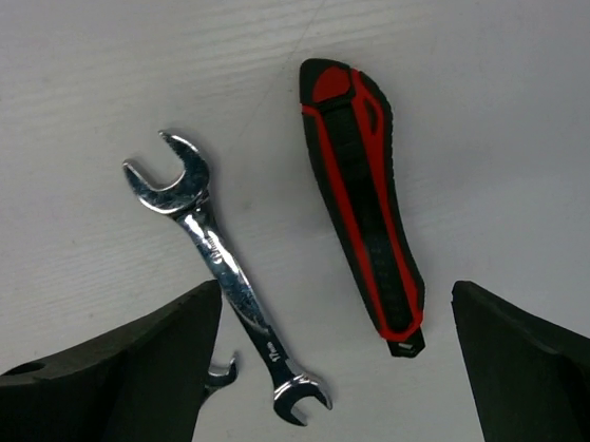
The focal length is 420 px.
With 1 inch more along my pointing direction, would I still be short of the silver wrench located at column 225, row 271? Yes.
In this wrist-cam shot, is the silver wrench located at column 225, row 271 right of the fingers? No.
